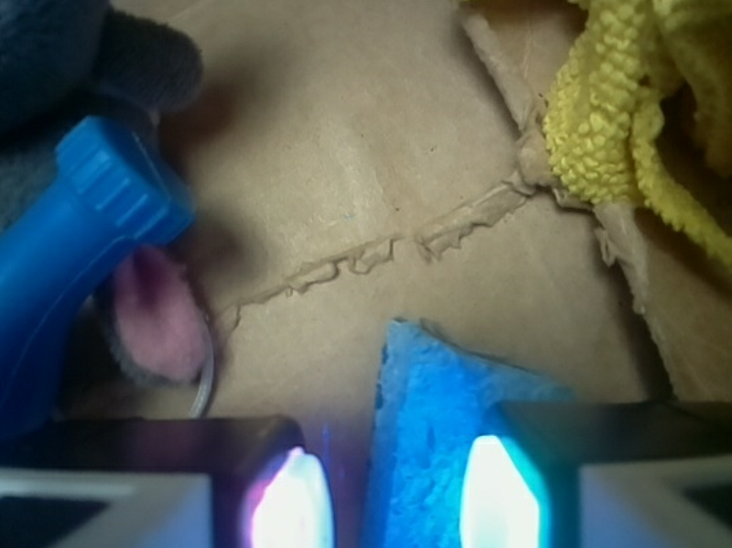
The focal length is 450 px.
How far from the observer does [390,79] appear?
3.42 inches

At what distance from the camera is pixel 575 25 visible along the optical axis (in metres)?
0.078

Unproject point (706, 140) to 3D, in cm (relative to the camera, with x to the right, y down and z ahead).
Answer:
(5.2, -2.1, 6.6)

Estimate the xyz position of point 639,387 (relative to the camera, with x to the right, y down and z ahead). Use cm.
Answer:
(4.9, 2.0, 7.8)

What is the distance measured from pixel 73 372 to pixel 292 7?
83 mm

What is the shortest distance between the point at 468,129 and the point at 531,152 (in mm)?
13

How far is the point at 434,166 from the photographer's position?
0.084 m

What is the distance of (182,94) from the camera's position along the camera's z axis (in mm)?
72

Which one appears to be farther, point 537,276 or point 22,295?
point 537,276

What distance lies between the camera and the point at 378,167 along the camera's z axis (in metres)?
0.085

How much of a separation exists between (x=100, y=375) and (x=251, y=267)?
0.114 ft

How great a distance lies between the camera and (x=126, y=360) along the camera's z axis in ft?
0.223

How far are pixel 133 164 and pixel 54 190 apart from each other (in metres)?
0.011

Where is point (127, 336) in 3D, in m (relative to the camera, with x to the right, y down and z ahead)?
(-0.036, 0.010, 0.068)

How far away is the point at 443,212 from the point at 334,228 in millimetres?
20

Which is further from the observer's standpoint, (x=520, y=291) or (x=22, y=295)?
(x=520, y=291)

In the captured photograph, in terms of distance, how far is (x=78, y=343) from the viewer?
0.271 ft

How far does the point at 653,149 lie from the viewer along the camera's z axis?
0.067m

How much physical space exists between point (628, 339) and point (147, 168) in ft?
0.271

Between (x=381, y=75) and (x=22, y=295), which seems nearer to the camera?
(x=22, y=295)

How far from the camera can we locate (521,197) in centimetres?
8.1
